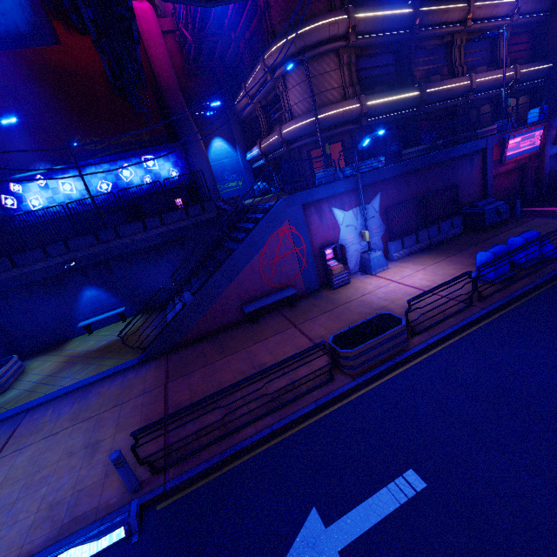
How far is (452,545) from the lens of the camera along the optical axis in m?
4.10

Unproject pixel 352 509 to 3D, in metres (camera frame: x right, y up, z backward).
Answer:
(1.28, -4.02, -4.85)

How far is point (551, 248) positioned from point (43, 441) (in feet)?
60.7

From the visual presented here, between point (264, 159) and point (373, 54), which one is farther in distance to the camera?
point (264, 159)

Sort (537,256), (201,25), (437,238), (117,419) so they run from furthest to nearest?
(201,25) > (437,238) > (537,256) > (117,419)

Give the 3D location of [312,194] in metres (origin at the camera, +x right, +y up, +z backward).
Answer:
(1.49, 3.74, -12.41)

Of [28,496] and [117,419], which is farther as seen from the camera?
[117,419]

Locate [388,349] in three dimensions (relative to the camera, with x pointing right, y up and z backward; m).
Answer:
(3.05, -1.97, -7.72)

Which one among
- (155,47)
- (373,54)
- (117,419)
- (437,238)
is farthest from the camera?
(155,47)

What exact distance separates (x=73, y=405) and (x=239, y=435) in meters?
6.98

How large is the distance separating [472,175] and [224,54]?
2372 cm

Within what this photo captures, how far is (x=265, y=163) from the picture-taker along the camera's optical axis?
27.6 m

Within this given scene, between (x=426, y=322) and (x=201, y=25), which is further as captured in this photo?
(x=201, y=25)

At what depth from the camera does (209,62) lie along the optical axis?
25.4 metres

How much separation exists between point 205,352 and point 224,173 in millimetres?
23280

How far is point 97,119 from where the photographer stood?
19812mm

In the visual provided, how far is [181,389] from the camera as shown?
898 centimetres

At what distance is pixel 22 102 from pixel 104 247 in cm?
1240

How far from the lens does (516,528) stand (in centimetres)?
409

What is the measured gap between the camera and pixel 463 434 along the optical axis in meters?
5.55

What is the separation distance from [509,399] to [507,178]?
18245 millimetres

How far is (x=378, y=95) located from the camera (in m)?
18.4

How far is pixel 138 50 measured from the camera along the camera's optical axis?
612 inches
